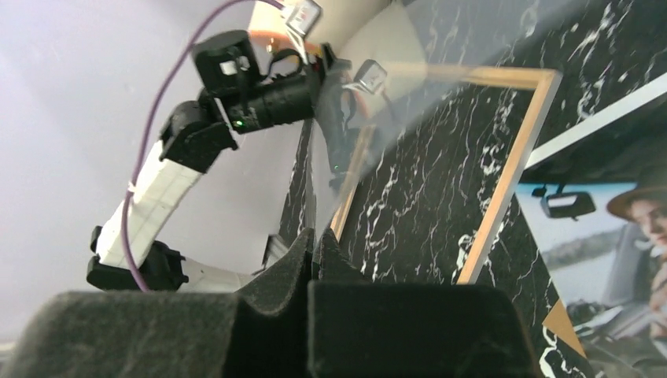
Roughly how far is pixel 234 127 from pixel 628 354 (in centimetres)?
48.7

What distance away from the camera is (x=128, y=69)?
0.722 metres

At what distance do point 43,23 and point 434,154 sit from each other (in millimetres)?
761

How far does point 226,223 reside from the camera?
0.926 meters

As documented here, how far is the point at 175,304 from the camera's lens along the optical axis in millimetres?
33

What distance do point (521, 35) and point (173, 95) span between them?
70.1 centimetres

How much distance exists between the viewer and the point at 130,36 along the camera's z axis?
0.710 m

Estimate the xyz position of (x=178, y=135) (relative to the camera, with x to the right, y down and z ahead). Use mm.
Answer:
(-180, -67, 395)

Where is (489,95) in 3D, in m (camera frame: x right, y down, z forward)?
(0.227, -0.141, 0.495)

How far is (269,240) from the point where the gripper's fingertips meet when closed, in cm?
89.3

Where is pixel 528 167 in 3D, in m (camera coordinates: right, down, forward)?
(0.249, -0.032, 0.435)

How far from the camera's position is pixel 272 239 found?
39.80 inches

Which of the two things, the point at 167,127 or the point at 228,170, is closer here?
the point at 167,127

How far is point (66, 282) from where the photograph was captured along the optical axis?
76.6 centimetres

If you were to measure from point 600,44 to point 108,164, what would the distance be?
2.918 ft

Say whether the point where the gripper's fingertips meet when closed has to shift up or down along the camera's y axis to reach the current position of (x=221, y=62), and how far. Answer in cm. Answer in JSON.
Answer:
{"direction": "up", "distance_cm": 16.2}

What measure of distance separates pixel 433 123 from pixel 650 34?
27.8cm

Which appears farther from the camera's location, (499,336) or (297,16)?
(297,16)

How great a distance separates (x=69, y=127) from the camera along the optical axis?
69.5cm

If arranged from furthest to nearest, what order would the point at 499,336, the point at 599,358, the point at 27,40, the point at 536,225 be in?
the point at 27,40, the point at 536,225, the point at 599,358, the point at 499,336

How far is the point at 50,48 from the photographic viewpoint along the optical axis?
650mm

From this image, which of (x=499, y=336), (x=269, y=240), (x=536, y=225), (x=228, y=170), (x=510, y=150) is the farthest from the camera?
(x=269, y=240)

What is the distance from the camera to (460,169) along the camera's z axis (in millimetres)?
518

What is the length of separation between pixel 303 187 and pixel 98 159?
46.5 cm

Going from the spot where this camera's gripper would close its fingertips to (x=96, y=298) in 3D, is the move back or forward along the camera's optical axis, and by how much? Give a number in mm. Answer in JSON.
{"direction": "back", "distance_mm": 116}

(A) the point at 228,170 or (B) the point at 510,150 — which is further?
(A) the point at 228,170

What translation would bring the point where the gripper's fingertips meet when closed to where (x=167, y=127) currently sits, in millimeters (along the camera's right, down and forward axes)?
(-199, -99, 272)
